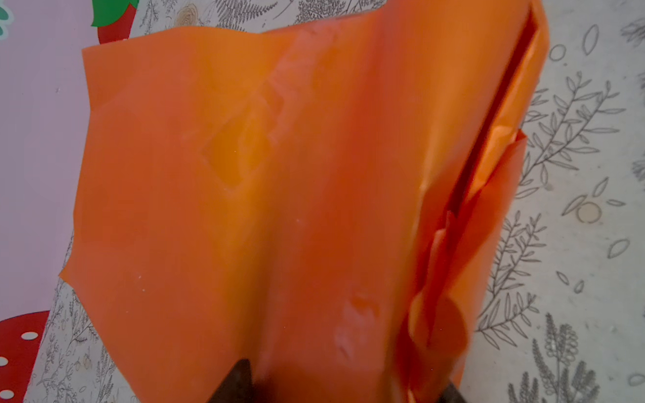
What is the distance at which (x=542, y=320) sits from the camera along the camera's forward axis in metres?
0.118

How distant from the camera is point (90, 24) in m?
0.379

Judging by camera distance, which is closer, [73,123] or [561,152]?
[561,152]

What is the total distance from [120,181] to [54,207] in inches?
13.71

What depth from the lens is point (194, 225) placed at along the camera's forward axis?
0.388 feet

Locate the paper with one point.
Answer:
[264,186]

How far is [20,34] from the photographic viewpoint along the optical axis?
0.347m

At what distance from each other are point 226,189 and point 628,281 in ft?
0.455

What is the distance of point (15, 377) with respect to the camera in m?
0.429

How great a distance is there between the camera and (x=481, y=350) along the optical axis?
0.422ft

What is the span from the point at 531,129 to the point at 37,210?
48.9cm

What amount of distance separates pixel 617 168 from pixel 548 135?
0.080 ft

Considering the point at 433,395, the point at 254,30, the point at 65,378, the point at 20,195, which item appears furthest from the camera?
the point at 20,195

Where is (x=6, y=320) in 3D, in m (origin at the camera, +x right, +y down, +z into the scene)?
(-0.360, 0.126, 0.404)

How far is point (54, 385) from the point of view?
364 millimetres

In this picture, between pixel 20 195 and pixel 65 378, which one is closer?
pixel 65 378

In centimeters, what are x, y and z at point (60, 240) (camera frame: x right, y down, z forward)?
(-31.5, 4.2, 42.0)

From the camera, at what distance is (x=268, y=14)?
0.769ft
